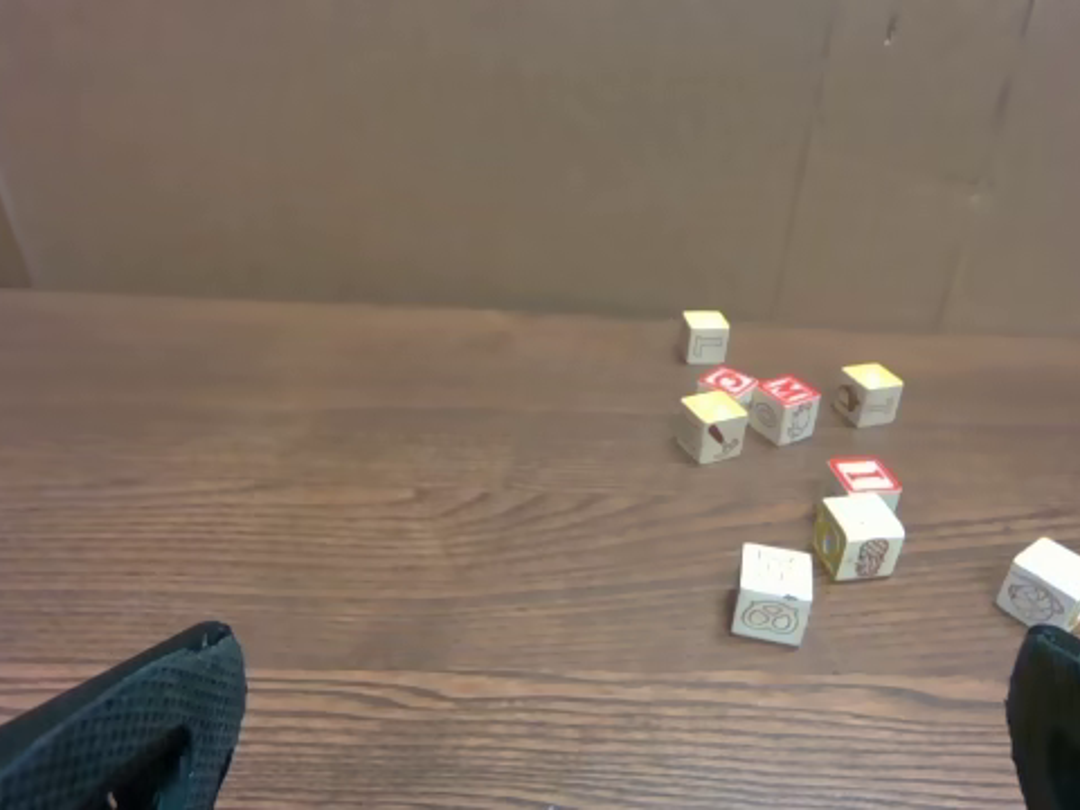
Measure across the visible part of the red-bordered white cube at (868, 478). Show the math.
Real size ≈ 3.8 cm
Edge pixels: (829, 466), (902, 490)
Size in pixels = √((902 - 829)² + (490 - 466)²) = 77 px
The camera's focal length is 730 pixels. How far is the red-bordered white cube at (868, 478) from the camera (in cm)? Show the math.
Depth = focal length × real size / size in pixels = 730 × 3.8 / 77 = 36.0 cm
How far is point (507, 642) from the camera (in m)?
0.308
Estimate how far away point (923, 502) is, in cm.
41.4
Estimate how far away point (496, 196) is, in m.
0.583
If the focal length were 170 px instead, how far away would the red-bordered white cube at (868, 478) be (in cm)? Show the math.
Depth = focal length × real size / size in pixels = 170 × 3.8 / 77 = 8.4 cm
